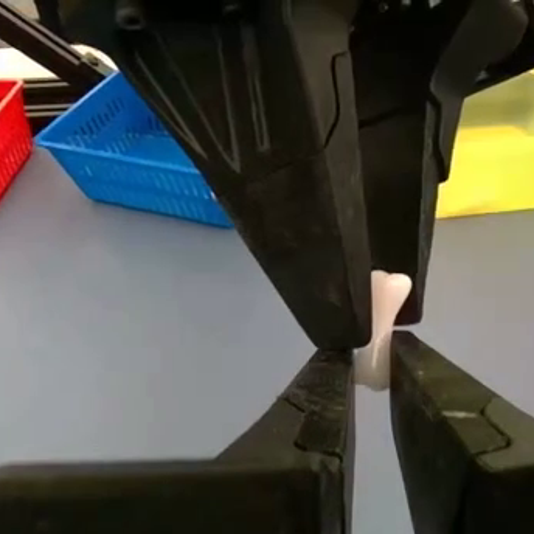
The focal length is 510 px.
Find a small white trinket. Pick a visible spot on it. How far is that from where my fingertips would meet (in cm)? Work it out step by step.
Where the fingertips would meet: pixel (368, 362), depth ≈ 10.9 cm
Small white trinket: pixel (379, 317), depth ≈ 10.7 cm
Forward = object depth − fingertip depth = 10.7 − 10.9 = -0.2 cm
Right of the fingertips ≈ 0.2 cm
Down from the fingertips ≈ -1.0 cm
Distance = √(forward² + right² + down²) = √((-0.2)² + 0.2² + (-1.0)²) = 1.0 cm
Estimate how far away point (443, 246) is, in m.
0.346
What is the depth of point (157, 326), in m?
0.306
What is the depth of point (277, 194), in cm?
9.5
